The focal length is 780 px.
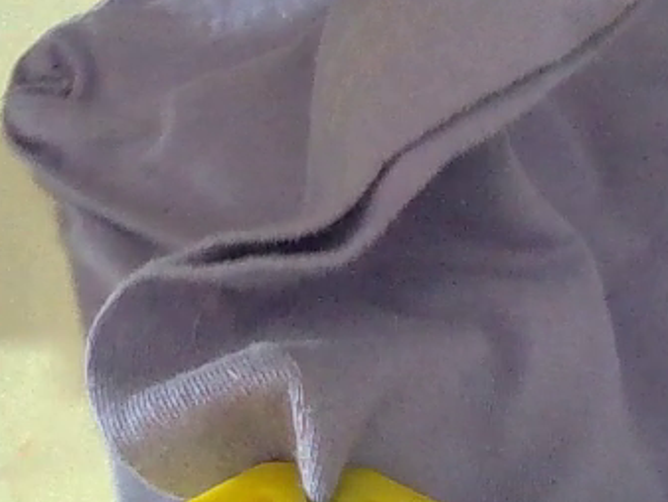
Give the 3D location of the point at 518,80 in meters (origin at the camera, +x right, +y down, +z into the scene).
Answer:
(0.024, -0.022, 0.102)

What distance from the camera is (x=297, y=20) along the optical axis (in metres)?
0.217

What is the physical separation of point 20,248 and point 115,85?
54mm

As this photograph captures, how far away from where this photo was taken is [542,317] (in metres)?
0.146

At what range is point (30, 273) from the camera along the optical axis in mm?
218

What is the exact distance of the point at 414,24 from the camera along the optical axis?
0.332 ft

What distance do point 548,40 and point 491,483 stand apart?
0.075 m

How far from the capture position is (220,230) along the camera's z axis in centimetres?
19.7

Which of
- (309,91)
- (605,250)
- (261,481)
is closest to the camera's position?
(261,481)

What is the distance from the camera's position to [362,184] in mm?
101

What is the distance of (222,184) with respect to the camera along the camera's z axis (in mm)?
203

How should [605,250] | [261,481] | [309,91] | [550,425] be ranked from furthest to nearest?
1. [309,91]
2. [605,250]
3. [550,425]
4. [261,481]

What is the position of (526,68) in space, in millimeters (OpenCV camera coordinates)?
(25, -24, 102)

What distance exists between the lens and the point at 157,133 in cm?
21.7

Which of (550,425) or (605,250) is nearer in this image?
(550,425)

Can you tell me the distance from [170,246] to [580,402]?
107 mm

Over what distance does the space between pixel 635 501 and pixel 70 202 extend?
0.156 meters

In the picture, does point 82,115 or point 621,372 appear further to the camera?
point 82,115

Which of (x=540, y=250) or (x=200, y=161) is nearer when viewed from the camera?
(x=540, y=250)

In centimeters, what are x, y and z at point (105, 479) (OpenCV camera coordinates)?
(-5.7, 5.7, 19.3)

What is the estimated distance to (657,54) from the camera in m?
0.174

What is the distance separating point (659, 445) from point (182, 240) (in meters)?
0.119

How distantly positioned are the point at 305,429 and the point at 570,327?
3.02 inches
